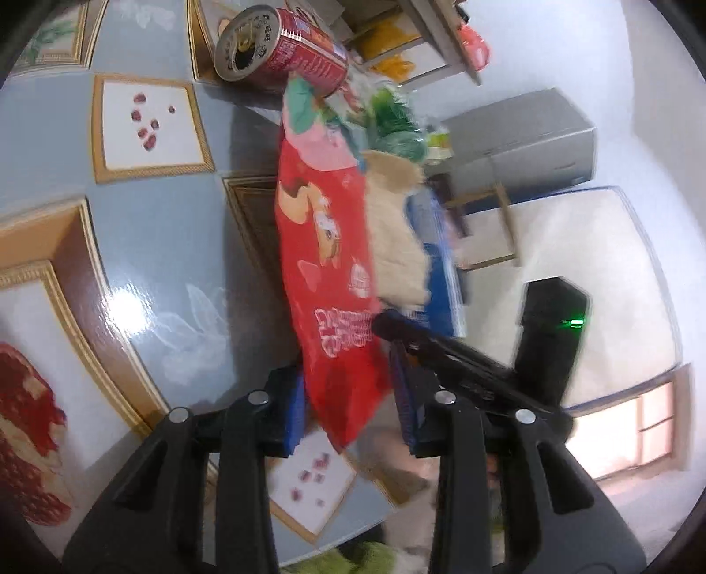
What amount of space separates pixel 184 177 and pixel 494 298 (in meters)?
1.741

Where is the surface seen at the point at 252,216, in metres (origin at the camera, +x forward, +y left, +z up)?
(0.141, 0.057, 0.036)

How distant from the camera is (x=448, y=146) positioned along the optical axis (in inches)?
64.64

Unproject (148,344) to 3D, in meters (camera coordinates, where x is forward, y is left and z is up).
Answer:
(0.078, 0.077, -0.024)

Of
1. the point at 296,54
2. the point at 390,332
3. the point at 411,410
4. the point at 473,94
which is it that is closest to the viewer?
the point at 411,410

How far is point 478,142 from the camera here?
1.602 m

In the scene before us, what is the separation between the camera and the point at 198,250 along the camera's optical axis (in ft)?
0.353

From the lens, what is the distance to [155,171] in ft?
0.298

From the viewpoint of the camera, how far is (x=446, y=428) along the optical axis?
0.227ft

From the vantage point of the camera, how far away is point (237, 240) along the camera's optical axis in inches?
5.07

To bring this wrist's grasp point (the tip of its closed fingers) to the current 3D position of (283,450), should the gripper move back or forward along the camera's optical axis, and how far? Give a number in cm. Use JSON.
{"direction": "back", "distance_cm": 6.5}

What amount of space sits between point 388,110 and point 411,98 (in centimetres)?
189.8

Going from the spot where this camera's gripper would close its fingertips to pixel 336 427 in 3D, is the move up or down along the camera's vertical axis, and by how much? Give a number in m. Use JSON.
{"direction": "down", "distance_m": 0.039}

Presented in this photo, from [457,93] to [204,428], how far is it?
2.373 m

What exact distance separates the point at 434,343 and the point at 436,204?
0.247 metres

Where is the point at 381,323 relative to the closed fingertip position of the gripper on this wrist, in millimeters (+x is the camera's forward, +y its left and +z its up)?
(67, -20, 4)

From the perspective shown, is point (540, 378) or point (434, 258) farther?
point (434, 258)

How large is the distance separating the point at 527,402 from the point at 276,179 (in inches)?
8.25

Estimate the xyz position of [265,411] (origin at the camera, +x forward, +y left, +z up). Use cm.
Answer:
(7.5, 2.8, -4.1)

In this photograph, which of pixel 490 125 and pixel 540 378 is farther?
pixel 490 125

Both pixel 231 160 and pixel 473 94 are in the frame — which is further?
pixel 473 94

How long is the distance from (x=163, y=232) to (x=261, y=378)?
81 millimetres

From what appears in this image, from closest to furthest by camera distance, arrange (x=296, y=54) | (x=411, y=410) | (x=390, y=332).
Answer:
(x=411, y=410) → (x=296, y=54) → (x=390, y=332)

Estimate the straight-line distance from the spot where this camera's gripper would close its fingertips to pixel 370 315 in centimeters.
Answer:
6.7

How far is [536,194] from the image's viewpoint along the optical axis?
166.3 cm

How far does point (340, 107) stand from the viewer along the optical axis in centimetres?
29.6

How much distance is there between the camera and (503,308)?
1.489m
